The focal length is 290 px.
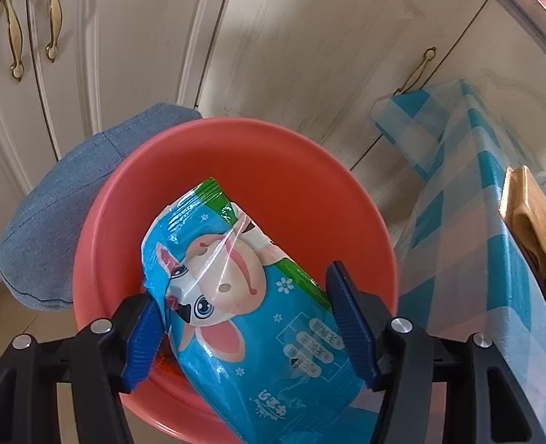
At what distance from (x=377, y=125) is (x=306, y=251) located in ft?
1.151

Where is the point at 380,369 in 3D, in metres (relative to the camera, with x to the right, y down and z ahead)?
(0.029, 0.040, 0.068)

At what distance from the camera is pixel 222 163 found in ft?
0.784

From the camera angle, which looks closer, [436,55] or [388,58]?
[436,55]

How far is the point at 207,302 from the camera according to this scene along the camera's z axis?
0.350ft

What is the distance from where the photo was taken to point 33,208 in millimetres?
156

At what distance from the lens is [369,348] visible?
2.96 inches

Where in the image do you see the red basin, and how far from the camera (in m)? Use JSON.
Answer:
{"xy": [304, 178], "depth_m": 0.250}

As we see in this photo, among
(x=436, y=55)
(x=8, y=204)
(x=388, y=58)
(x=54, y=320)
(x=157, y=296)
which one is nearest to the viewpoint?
(x=157, y=296)

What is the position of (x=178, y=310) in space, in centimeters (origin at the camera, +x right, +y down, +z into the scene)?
(-3.4, 3.3, 10.0)

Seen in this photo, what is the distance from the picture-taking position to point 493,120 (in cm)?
32.5

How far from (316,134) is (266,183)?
1.344 ft

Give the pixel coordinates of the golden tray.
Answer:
(536,216)

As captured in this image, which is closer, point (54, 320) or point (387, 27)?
point (387, 27)

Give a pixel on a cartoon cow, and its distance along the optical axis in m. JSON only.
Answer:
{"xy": [237, 302], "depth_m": 0.111}

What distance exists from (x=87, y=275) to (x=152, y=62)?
18.22 inches

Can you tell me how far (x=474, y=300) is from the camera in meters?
0.144

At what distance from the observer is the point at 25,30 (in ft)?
0.572

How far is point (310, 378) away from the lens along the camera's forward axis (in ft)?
0.336

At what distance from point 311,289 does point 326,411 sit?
0.053 meters
